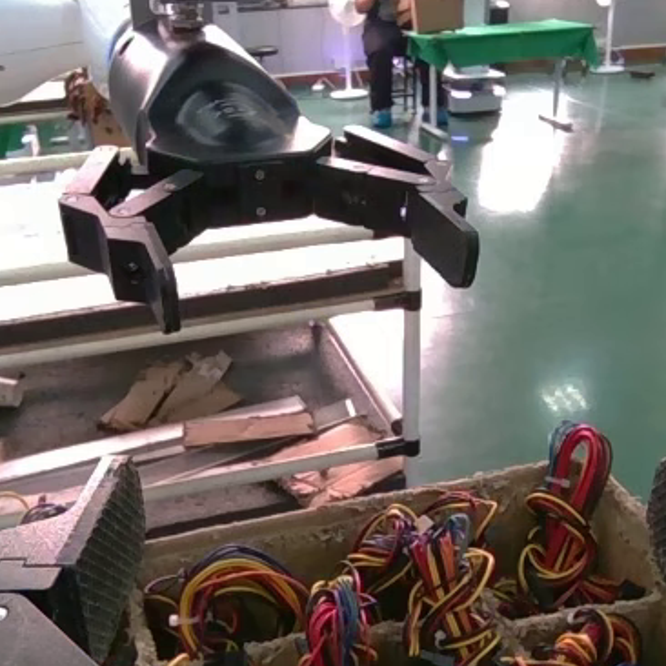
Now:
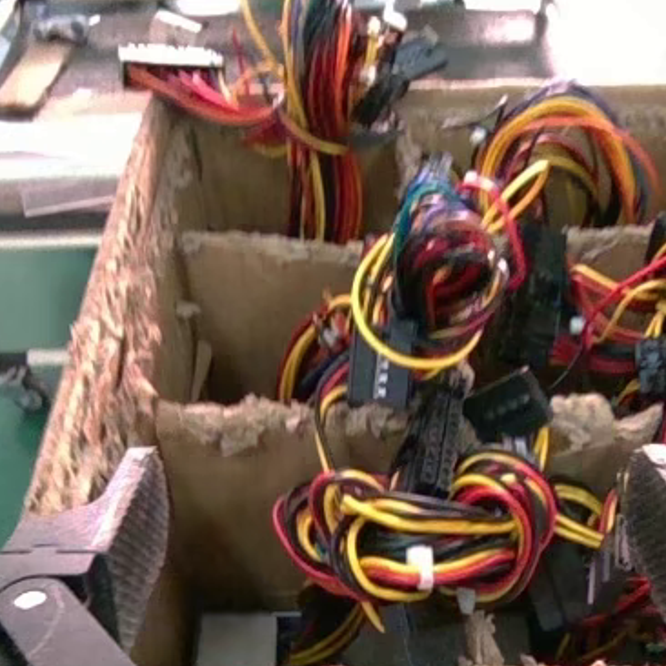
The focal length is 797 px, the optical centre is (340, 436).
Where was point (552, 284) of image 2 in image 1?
out of view
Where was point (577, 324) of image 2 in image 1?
out of view
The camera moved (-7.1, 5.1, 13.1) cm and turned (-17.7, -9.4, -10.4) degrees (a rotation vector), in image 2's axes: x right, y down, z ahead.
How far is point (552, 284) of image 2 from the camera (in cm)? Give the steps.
Same point in image 1: out of view, so can't triangulate
Estimated depth ≈ 28.4 cm
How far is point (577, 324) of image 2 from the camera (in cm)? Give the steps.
Same point in image 1: out of view, so can't triangulate
Estimated depth ≈ 29.0 cm
